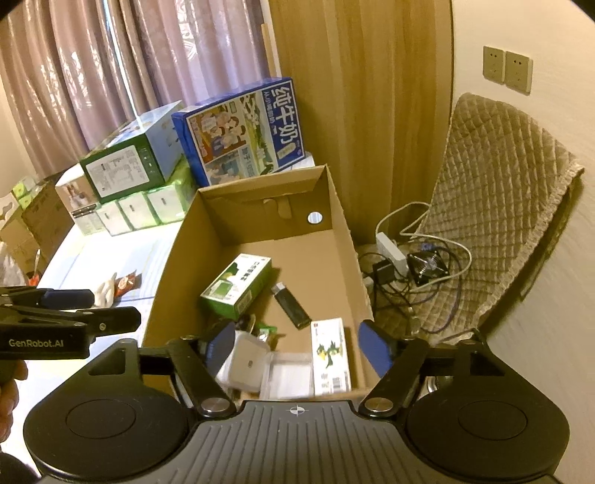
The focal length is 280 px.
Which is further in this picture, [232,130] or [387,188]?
[387,188]

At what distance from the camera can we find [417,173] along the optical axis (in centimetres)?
83.6

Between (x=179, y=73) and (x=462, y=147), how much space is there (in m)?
1.387

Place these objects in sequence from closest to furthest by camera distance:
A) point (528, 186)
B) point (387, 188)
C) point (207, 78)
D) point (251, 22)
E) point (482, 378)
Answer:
point (482, 378) < point (528, 186) < point (387, 188) < point (251, 22) < point (207, 78)

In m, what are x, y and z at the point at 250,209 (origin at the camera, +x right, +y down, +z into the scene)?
(-0.077, -0.079, 0.450)

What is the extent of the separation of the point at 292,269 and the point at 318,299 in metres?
0.073

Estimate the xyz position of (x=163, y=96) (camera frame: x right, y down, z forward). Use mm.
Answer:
(-742, -885, 1219)

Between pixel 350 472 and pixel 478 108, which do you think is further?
pixel 478 108

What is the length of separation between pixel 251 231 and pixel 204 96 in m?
1.182

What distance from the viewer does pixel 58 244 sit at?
1.083 m

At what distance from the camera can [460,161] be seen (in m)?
0.623

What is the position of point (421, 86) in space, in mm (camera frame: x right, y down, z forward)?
(352, -487, 627)

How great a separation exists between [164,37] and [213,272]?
1.408 metres

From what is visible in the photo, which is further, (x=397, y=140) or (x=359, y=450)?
(x=397, y=140)

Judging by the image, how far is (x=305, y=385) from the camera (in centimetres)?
30.3

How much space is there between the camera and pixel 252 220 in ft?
1.531

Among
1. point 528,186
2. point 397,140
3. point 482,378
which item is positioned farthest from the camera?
point 397,140

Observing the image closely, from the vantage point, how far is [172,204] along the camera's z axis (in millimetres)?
566

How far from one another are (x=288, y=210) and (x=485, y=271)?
499 millimetres

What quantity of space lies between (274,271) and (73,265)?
565 millimetres

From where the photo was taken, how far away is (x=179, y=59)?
43.02 inches

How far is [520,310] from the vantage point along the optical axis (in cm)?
54.6

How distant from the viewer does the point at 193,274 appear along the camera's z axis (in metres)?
0.369
